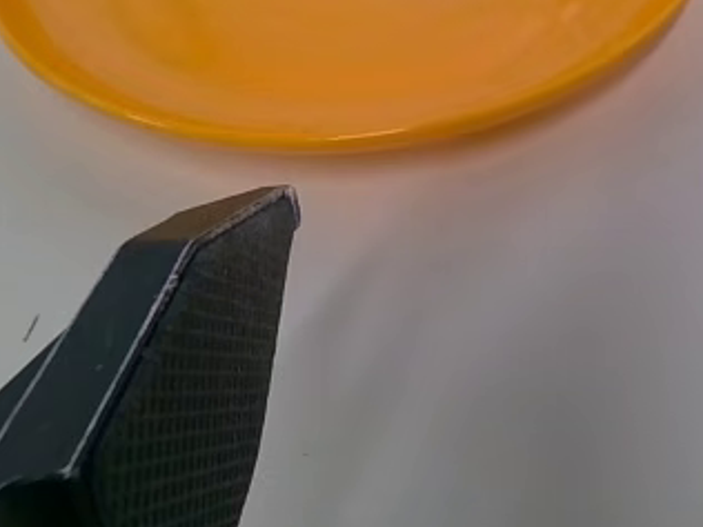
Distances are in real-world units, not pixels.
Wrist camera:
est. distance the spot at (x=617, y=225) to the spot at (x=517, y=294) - 1.1 in.
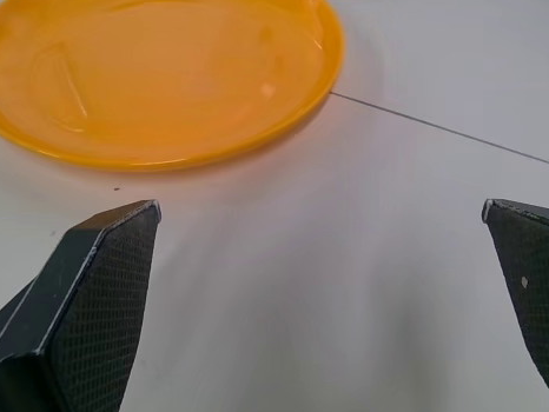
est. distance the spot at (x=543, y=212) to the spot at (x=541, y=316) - 0.8 in.
